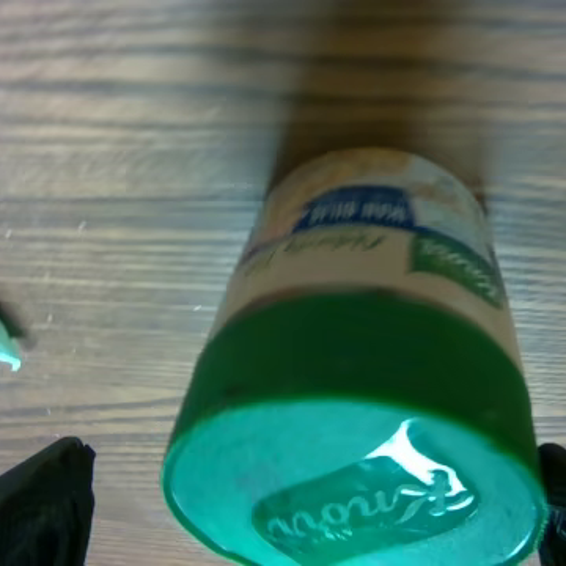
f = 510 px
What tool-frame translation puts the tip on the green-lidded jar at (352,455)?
It needs 5 mm to the right, 14 mm up and 11 mm back.
